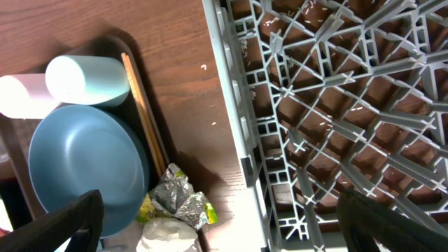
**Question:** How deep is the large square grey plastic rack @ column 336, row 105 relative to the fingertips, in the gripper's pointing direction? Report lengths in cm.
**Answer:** Still 19.8 cm.

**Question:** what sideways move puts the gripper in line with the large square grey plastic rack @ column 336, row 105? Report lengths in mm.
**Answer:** About 142 mm to the right, I think.

